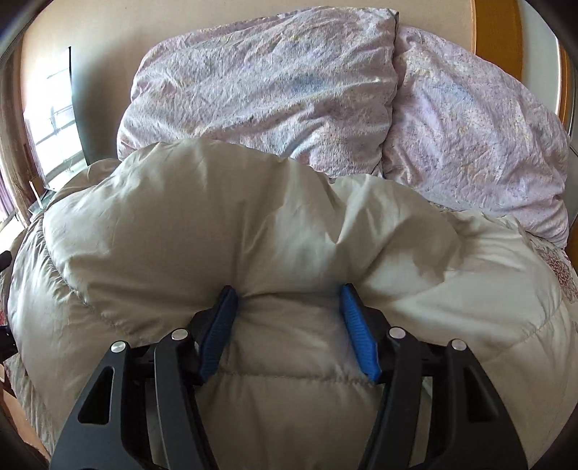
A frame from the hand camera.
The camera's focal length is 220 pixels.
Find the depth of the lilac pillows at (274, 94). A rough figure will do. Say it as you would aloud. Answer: Thirteen inches
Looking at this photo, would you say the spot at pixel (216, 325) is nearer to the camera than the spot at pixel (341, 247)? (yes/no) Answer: Yes
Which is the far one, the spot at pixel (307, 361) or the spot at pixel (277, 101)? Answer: The spot at pixel (277, 101)
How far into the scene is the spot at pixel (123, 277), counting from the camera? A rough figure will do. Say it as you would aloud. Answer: Three inches
